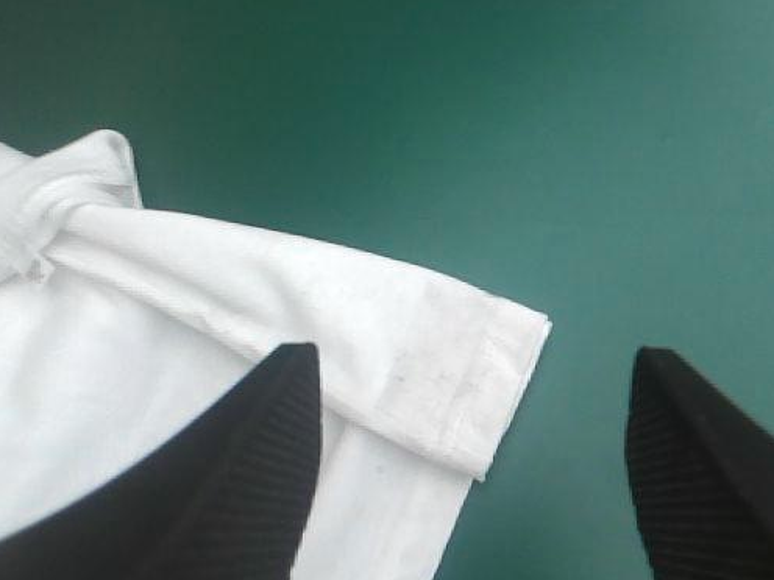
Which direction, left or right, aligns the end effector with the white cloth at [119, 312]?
left
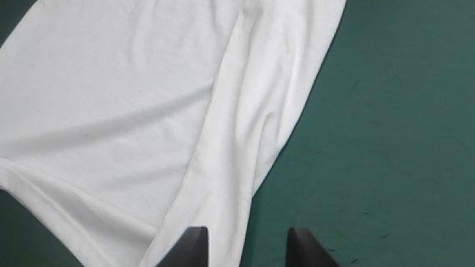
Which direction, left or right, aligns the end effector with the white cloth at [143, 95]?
left
